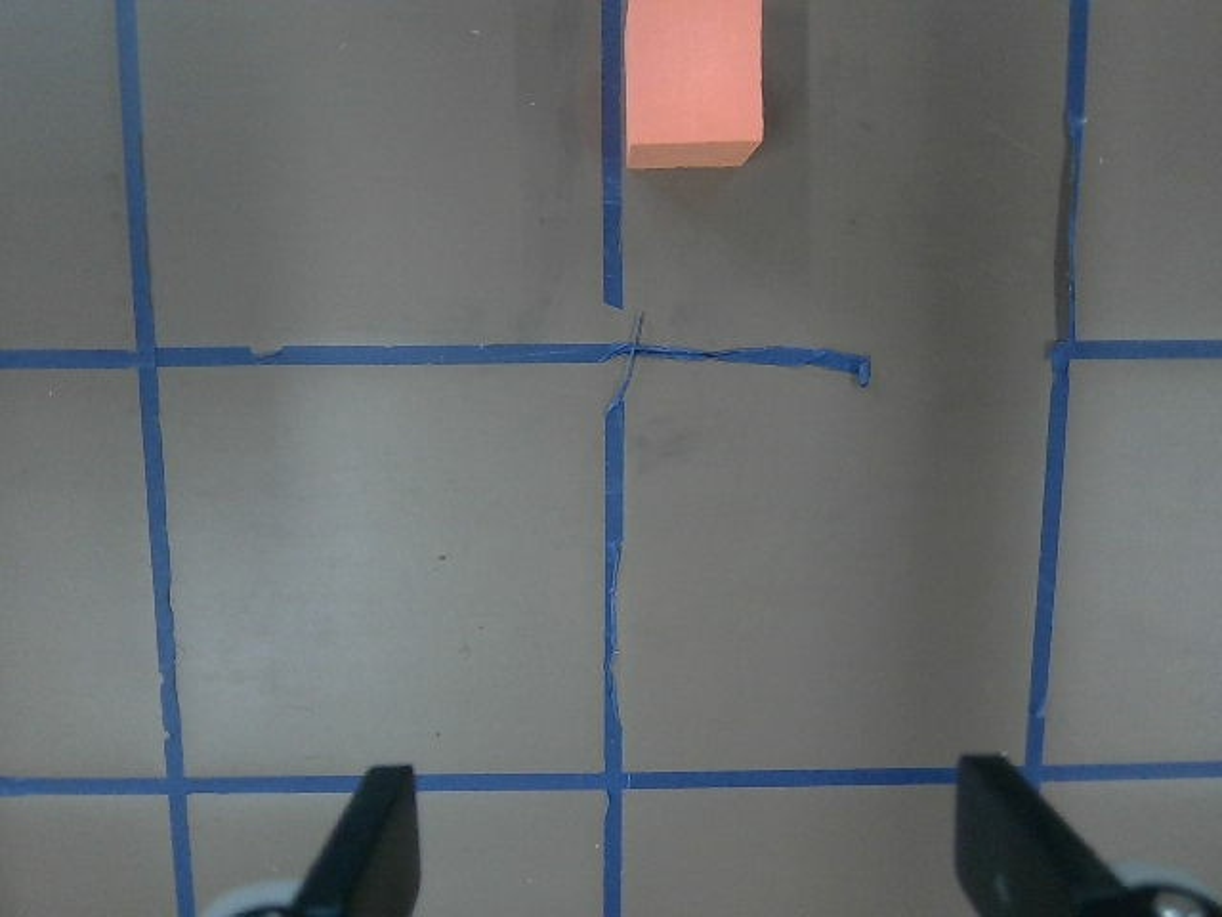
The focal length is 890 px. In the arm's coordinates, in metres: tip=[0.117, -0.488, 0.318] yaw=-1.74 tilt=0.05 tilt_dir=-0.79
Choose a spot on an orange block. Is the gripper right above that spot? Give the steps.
Orange block: at (694, 52)
Where the gripper would land: (626, 528)
Offset right in the picture ~ 0.033 m
Offset up in the picture ~ 0.223 m
Picture right, in the arm's axes = (cos(yaw), sin(yaw)) = (cos(-1.74), sin(-1.74)) = (-0.168, -0.986)
Picture up, in the arm's axes = (-sin(yaw), cos(yaw)) = (0.986, -0.168)
Move = offset right * picture right + offset up * picture up = 0.033 * (-0.168, -0.986) + 0.223 * (0.986, -0.168) = (0.214, -0.070) m
Goal = tip + move = (0.117, -0.488) + (0.214, -0.070) = (0.331, -0.558) m
Distance to move = sqrt(0.214**2 + (-0.070)**2) = 0.225 m
Lined up (within 0.02 m)? 0.225 >= 0.02, so no
